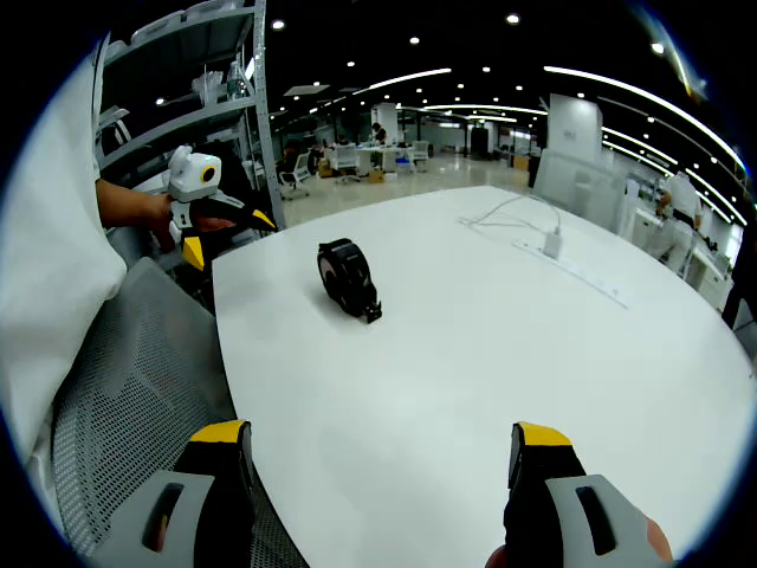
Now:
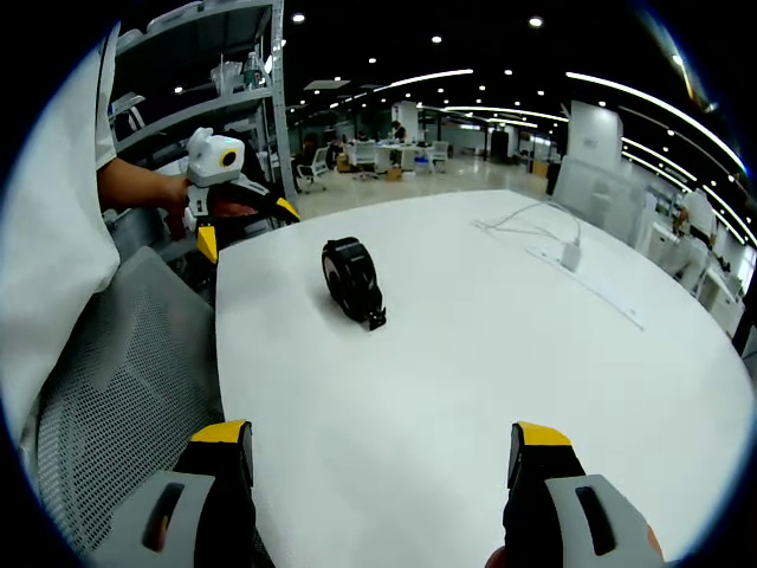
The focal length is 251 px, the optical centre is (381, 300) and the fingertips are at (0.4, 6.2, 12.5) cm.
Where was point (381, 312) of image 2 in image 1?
[377, 306]
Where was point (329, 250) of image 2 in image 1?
[325, 251]
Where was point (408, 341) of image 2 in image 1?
[404, 337]
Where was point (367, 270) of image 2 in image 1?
[362, 268]
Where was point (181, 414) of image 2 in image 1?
[190, 418]
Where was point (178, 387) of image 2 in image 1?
[185, 392]
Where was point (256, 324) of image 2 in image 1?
[254, 325]
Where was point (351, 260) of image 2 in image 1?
[347, 259]
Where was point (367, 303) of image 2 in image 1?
[363, 298]
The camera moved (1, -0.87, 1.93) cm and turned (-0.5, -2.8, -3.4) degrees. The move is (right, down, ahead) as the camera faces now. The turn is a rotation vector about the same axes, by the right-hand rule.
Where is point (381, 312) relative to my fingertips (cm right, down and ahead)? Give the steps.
Same point in image 1: (377, 306)
Lens distortion: small
Without the rotation = (377, 306) rotated by (0.5, 2.8, 3.4) degrees = (389, 304)
Shift in x = 389 - 381 = 8 px, too small to triangulate
Estimated depth ≈ 29.2 cm
Right of the camera = (x - centre x) × depth / focal length = (381 - 381) × 29.2 / 251 = 0.0 cm
Down from the camera = (y - centre y) × depth / focal length = (312 - 300) × 29.2 / 251 = 1.4 cm
From the fingertips = (right, down, depth) - fingertips = (0.0, 1.4, 29.2) - (0.4, 6.2, 12.5) = (-0.4, -4.8, 16.7) cm
Between the fingers? no
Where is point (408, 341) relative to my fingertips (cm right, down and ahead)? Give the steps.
Same point in image 1: (404, 337)
Lens distortion: small
Without the rotation = (404, 337) rotated by (0.5, 2.8, 3.4) degrees = (414, 337)
Shift in x = 414 - 408 = 6 px, too small to triangulate
Estimated depth ≈ 26.6 cm
Right of the camera = (x - centre x) × depth / focal length = (408 - 381) × 26.6 / 251 = 2.9 cm
Down from the camera = (y - centre y) × depth / focal length = (341 - 300) × 26.6 / 251 = 4.3 cm
From the fingertips = (right, down, depth) - fingertips = (2.9, 4.3, 26.6) - (0.4, 6.2, 12.5) = (2.5, -1.9, 14.1) cm
Between the fingers? no
